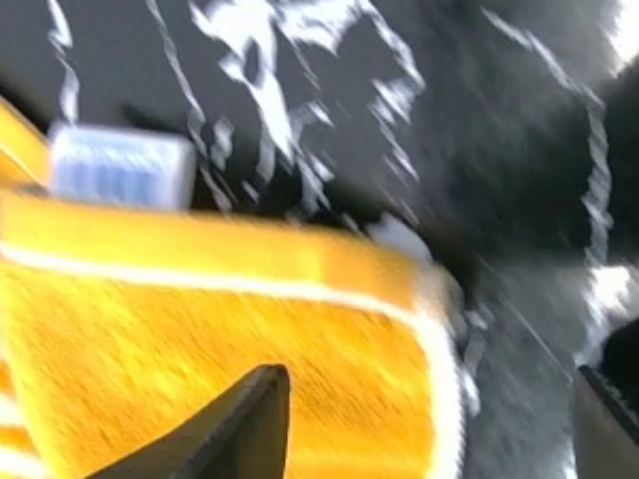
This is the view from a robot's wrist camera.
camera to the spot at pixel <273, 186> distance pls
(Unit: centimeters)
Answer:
Somewhere near 17.7 cm.
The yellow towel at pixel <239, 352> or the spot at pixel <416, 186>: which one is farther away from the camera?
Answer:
The yellow towel at pixel <239, 352>, I'd say.
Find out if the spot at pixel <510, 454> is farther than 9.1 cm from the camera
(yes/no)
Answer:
Yes
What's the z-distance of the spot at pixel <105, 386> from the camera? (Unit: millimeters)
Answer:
Around 192 mm.
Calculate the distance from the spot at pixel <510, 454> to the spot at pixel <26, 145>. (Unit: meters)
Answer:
Roughly 0.143 m.
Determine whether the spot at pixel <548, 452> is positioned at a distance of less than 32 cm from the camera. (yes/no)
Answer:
Yes
